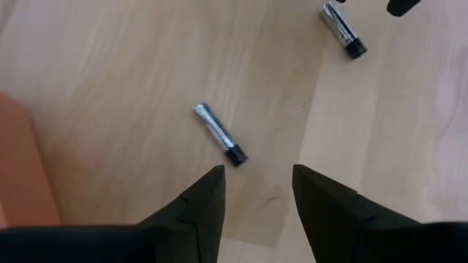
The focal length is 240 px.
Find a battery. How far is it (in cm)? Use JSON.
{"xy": [235, 153], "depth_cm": 14.2}
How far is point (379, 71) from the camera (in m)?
0.170
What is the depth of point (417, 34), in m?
0.179
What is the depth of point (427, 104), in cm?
17.3
